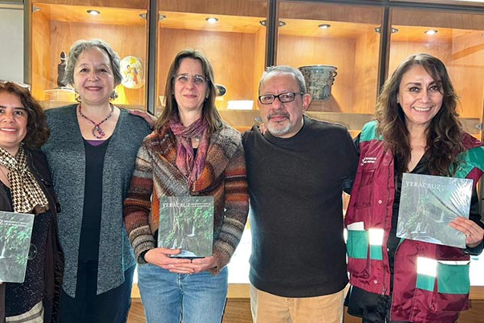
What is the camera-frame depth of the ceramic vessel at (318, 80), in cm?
283.4
